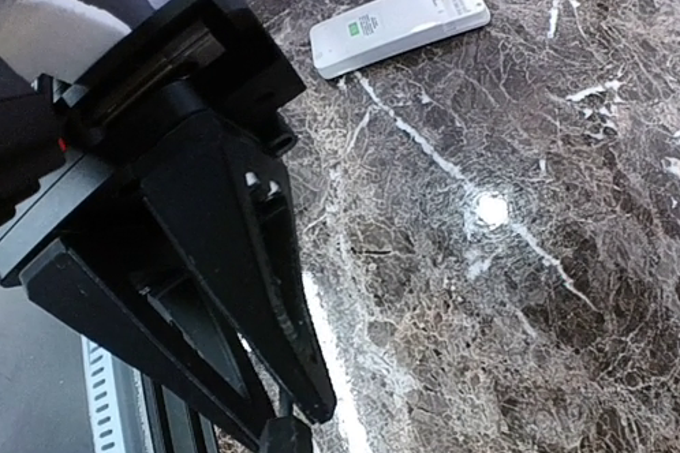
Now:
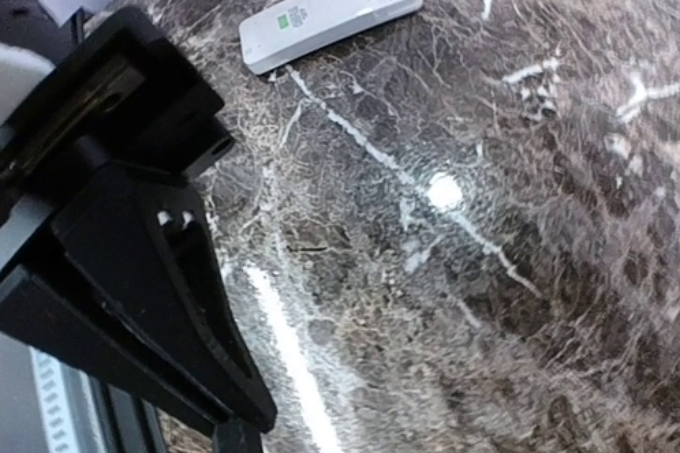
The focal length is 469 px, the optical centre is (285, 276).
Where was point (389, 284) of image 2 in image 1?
[450, 290]
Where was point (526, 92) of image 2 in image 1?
[589, 111]
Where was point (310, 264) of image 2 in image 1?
[373, 266]
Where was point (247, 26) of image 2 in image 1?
[318, 31]
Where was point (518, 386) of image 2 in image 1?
[570, 396]
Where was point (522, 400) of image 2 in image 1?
[573, 410]
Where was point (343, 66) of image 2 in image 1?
[412, 76]
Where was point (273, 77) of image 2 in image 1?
[342, 82]
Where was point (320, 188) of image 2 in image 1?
[386, 193]
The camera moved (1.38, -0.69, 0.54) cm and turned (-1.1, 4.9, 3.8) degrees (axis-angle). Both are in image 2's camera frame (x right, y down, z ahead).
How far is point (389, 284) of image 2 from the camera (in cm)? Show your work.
Match in image 1: (450, 290)
Lens distortion: too large to triangulate
Estimated depth ≈ 25.0 cm
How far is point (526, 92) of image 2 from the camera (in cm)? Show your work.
Match in image 1: (589, 111)
Lens distortion: too large to triangulate
Estimated depth ≈ 23.6 cm
